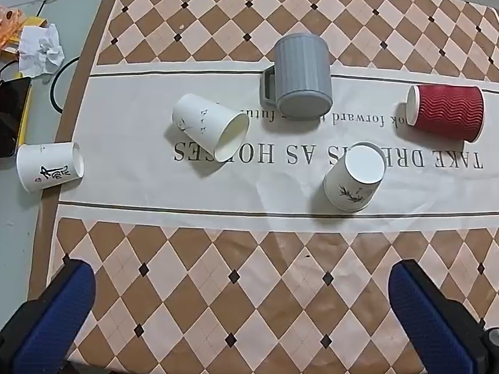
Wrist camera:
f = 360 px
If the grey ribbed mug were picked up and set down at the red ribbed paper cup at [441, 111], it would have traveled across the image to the right.
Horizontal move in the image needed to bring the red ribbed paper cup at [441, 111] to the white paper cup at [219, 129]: left.
